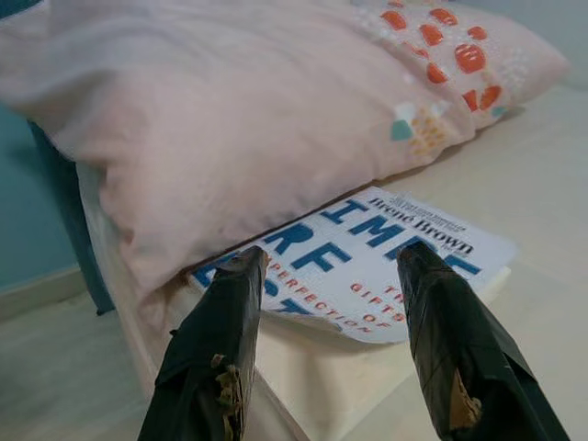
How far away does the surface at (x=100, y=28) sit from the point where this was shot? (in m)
about 0.307 metres
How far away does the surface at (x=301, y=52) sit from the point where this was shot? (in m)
about 0.300 metres
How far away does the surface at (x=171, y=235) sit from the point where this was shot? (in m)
about 0.224 metres
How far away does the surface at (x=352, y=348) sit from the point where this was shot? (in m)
about 0.214 metres
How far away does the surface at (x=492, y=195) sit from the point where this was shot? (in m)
about 0.372 metres
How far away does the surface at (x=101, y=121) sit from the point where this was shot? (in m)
about 0.254 metres
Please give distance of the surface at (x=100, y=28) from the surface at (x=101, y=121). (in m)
about 0.109 metres
